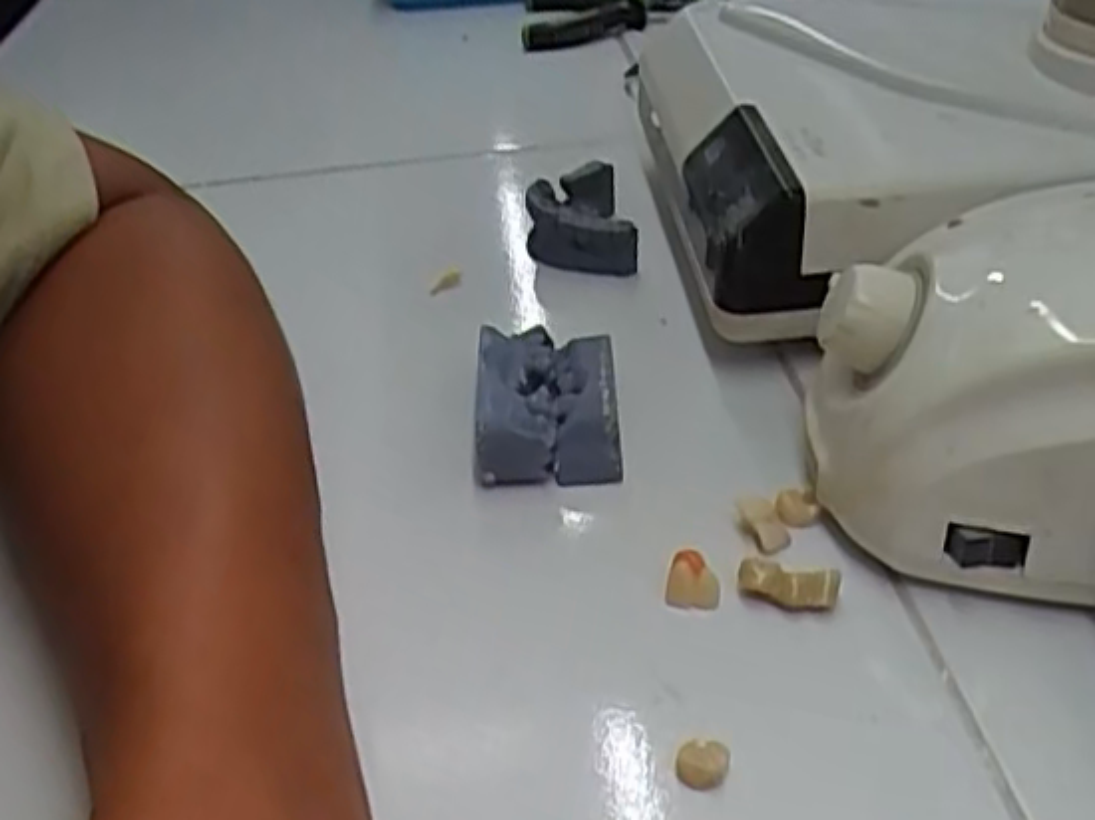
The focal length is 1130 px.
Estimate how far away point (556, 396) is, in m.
0.34
